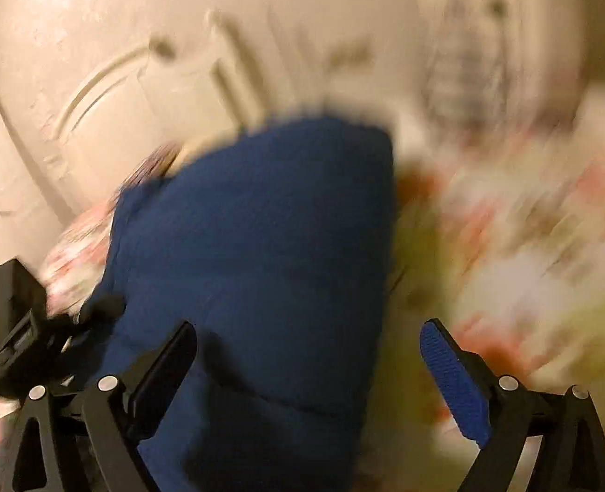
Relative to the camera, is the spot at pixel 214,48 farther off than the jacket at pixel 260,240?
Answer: yes
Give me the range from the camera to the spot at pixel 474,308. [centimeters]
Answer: 15.6
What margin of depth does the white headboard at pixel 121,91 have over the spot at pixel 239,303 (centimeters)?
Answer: 84.0
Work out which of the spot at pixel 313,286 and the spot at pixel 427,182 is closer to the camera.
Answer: spot at pixel 313,286
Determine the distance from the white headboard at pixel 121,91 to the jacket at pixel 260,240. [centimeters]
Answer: 133.2
